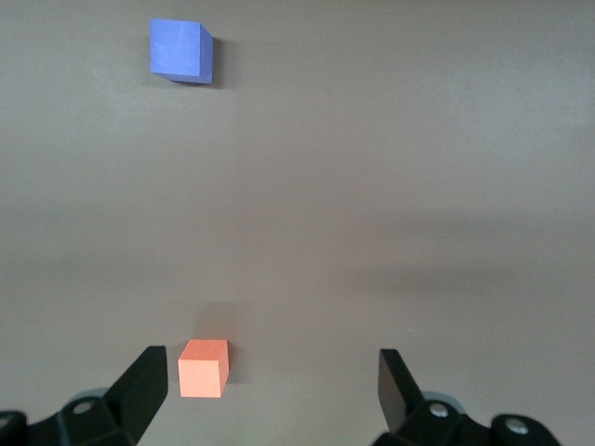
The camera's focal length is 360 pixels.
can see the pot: N.
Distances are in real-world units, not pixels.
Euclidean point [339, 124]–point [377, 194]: 11.4 cm.
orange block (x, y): [203, 369]
